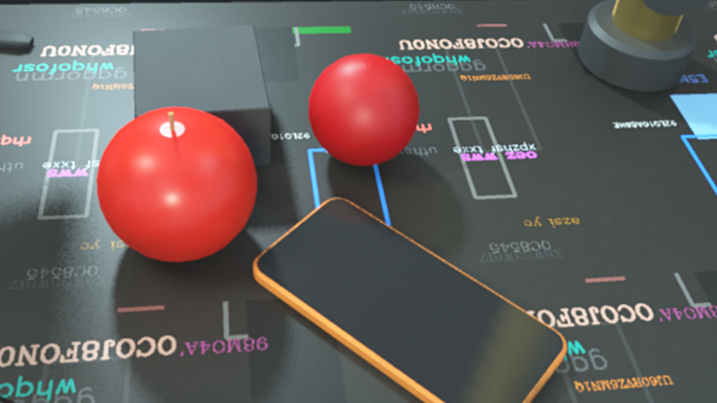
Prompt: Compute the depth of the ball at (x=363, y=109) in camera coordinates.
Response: 18.2 in

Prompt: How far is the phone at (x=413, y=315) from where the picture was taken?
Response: 16.6 in

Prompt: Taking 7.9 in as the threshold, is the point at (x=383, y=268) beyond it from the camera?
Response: yes

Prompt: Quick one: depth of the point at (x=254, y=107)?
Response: 18.5 in

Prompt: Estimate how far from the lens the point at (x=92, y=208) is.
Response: 18.4 in

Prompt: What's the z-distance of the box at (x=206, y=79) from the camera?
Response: 19.1 in

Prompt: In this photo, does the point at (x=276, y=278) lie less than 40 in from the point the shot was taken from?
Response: yes

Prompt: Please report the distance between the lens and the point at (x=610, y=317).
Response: 17.4 in

